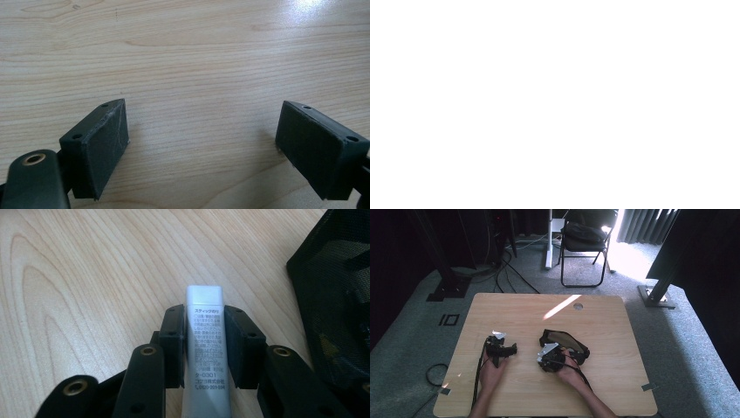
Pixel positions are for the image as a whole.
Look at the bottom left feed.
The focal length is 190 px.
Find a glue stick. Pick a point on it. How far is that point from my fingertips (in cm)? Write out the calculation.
Where the fingertips would meet: pixel (199, 324), depth ≈ 11.2 cm
Glue stick: pixel (205, 352), depth ≈ 8.7 cm
Ahead = object depth − fingertip depth = 8.7 − 11.2 = -2.5 cm
Right of the fingertips ≈ 0.1 cm
Down from the fingertips ≈ 1.2 cm
Straight-line distance = √(ahead² + right² + down²) = √((-2.5)² + 0.1² + 1.2²) = 2.8 cm
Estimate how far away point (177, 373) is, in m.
0.077
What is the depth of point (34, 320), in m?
0.110
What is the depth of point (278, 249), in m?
0.138
